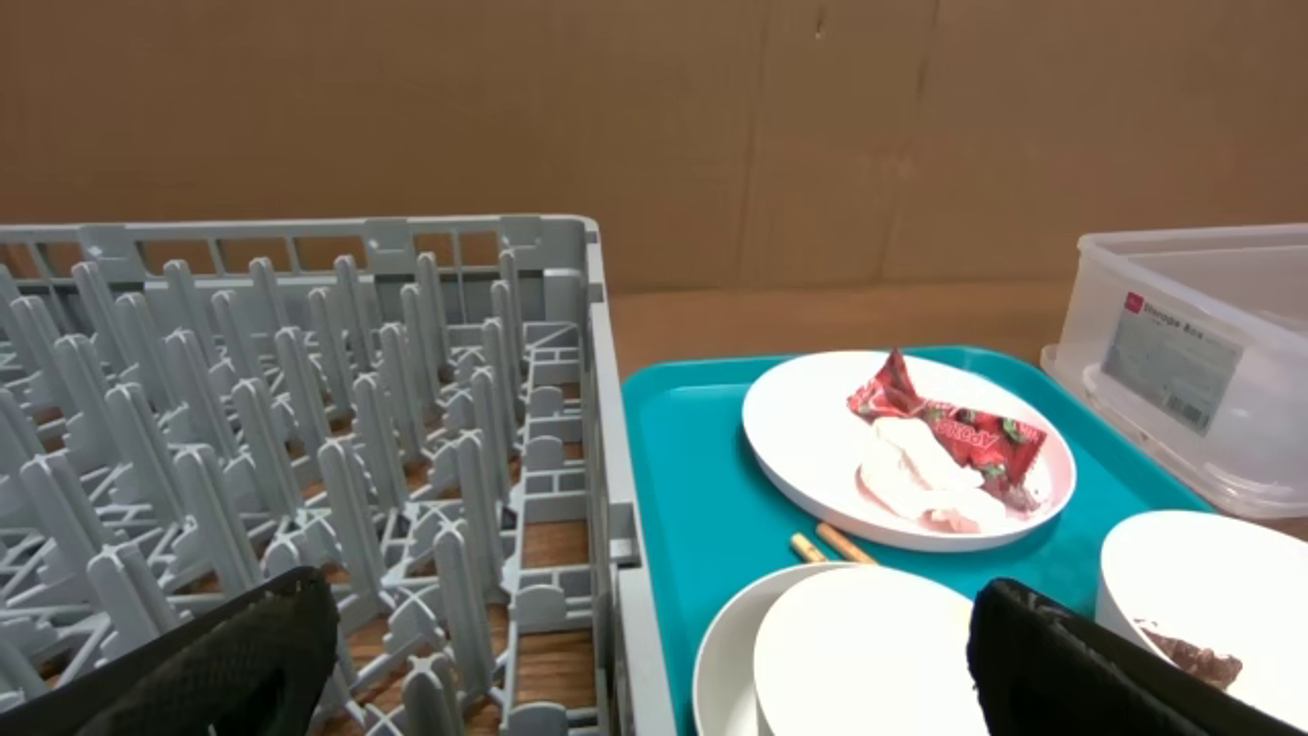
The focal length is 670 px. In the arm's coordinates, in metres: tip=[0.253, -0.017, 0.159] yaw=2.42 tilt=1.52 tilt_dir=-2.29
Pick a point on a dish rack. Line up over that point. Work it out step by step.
Dish rack: at (370, 440)
Where the gripper would land: below the picture
Offset right in the picture ≈ -0.134 m
Offset up in the picture ≈ 0.194 m
Picture right, in the arm's axes = (cos(yaw), sin(yaw)) = (cos(2.42), sin(2.42)) = (-0.751, 0.661)
Picture up, in the arm's axes = (-sin(yaw), cos(yaw)) = (-0.661, -0.751)
Move = offset right × picture right + offset up × picture up = -0.134 × (-0.751, 0.661) + 0.194 × (-0.661, -0.751) = (-0.028, -0.234) m
New position = tip + move = (0.253, -0.017) + (-0.028, -0.234) = (0.225, -0.251) m
Length of the move = √((-0.028)² + (-0.234)²) = 0.236 m
Lined up before the move (within 0.02 m)? 0.236 ≥ 0.02, so no
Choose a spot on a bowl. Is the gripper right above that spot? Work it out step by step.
Bowl: at (1200, 573)
Where the gripper would land: below the picture
Offset right in the picture ≈ 0.242 m
Offset up in the picture ≈ 0.143 m
Picture right, in the arm's axes = (cos(yaw), sin(yaw)) = (cos(2.42), sin(2.42)) = (-0.751, 0.661)
Picture up, in the arm's axes = (-sin(yaw), cos(yaw)) = (-0.661, -0.751)
Move = offset right × picture right + offset up × picture up = 0.242 × (-0.751, 0.661) + 0.143 × (-0.661, -0.751) = (-0.276, 0.053) m
New position = tip + move = (0.253, -0.017) + (-0.276, 0.053) = (-0.023, 0.036) m
Length of the move = √((-0.276)² + 0.053²) = 0.281 m
Lined up (within 0.02 m)? 0.281 ≥ 0.02, so no
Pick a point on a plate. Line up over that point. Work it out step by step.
Plate: at (806, 432)
Where the gripper would land: below the picture
Offset right in the picture ≈ 0.095 m
Offset up in the picture ≈ 0.269 m
Picture right, in the arm's axes = (cos(yaw), sin(yaw)) = (cos(2.42), sin(2.42)) = (-0.751, 0.661)
Picture up, in the arm's axes = (-sin(yaw), cos(yaw)) = (-0.661, -0.751)
Move = offset right × picture right + offset up × picture up = 0.095 × (-0.751, 0.661) + 0.269 × (-0.661, -0.751) = (-0.249, -0.139) m
New position = tip + move = (0.253, -0.017) + (-0.249, -0.139) = (0.004, -0.156) m
Length of the move = √((-0.249)² + (-0.139)²) = 0.285 m
Lined up before the move (within 0.02 m)? 0.285 ≥ 0.02, so no
